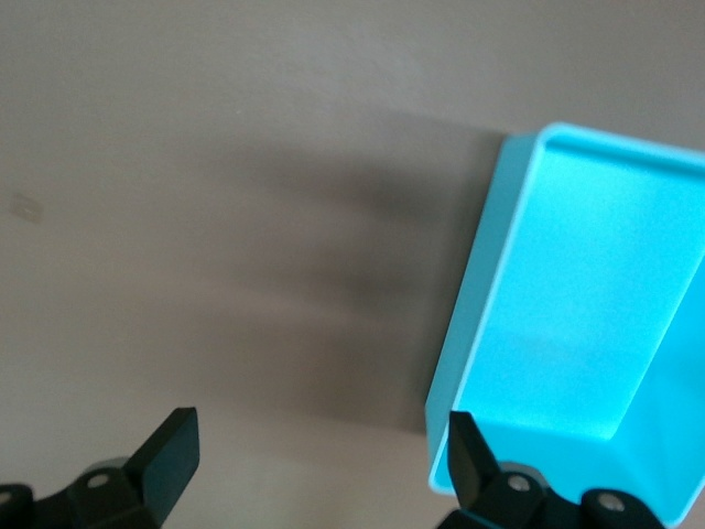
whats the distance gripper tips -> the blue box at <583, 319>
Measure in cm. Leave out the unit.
35.7
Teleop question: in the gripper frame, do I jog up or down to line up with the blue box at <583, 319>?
down
